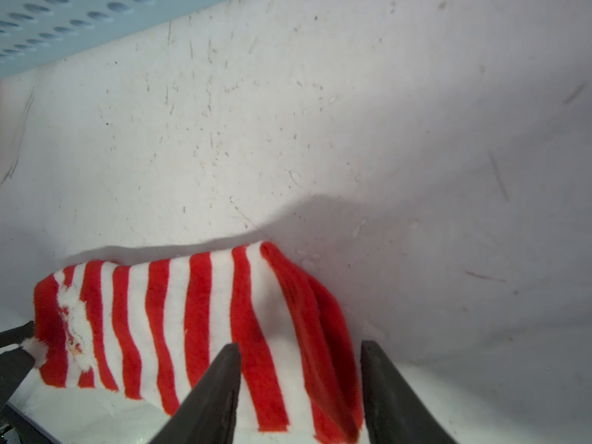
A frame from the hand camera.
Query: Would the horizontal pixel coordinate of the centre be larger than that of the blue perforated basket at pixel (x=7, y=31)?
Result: yes
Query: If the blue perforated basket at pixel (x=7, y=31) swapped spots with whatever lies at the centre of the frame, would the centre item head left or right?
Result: left
